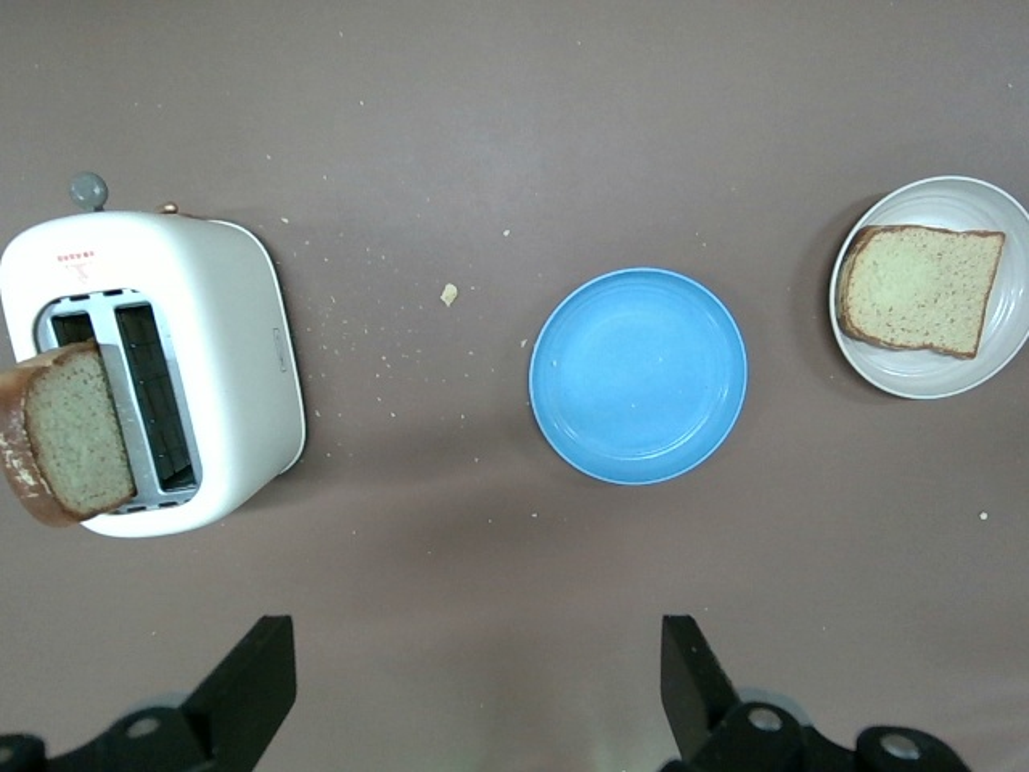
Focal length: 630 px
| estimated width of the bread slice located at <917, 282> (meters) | 0.133 |
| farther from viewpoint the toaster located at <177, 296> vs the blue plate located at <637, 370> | blue plate |
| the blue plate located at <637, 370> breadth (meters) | 0.200 |
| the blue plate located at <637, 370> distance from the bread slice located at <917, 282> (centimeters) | 25.9 |
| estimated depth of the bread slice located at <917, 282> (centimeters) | 55.2 |
